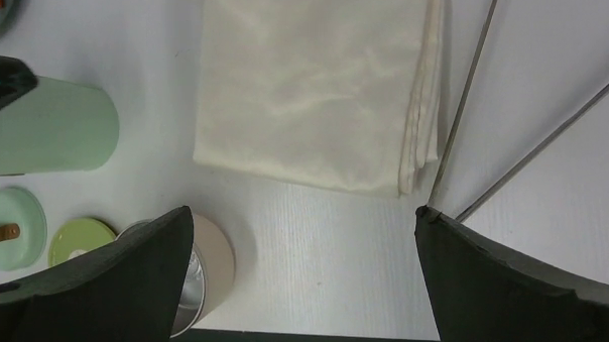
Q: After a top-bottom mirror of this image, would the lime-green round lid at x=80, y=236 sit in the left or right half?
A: Left.
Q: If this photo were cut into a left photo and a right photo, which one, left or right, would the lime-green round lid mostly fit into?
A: Left.
